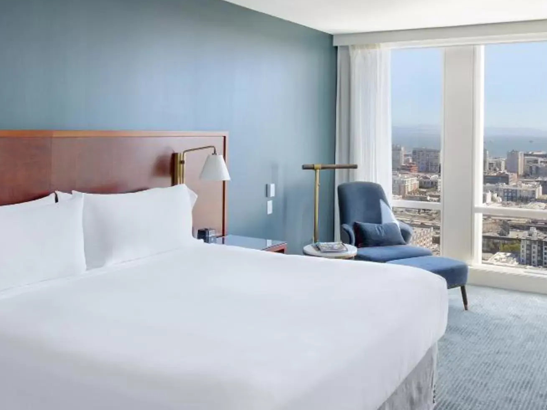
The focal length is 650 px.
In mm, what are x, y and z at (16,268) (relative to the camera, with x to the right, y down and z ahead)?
(-1175, 307, 3148)

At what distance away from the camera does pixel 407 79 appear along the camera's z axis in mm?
6901

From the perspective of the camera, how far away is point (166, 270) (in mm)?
3521

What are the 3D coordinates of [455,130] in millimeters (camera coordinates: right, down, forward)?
(1837, -737, 6541)

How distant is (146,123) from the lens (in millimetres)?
4696

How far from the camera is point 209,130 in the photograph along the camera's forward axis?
208 inches

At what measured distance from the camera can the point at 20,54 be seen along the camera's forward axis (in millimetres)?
3858

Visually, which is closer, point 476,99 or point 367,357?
point 367,357

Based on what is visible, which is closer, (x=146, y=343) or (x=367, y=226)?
(x=146, y=343)

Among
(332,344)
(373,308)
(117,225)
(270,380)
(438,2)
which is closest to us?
(270,380)

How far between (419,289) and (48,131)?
88.4 inches

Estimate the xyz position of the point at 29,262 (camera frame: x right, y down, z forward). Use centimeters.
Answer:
(-114, 28, 321)

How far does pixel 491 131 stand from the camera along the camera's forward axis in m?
6.43

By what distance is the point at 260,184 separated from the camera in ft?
19.5

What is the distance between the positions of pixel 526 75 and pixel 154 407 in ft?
18.0

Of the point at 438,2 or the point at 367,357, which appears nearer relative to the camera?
the point at 367,357

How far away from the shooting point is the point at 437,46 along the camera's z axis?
651 cm

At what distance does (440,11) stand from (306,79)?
1553 millimetres

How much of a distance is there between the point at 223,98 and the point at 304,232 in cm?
176

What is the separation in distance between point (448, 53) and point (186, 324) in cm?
501

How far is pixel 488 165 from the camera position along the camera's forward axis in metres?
6.47

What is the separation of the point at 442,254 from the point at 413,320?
406 cm

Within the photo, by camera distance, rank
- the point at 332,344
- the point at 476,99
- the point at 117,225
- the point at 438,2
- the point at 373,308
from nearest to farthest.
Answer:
the point at 332,344
the point at 373,308
the point at 117,225
the point at 438,2
the point at 476,99
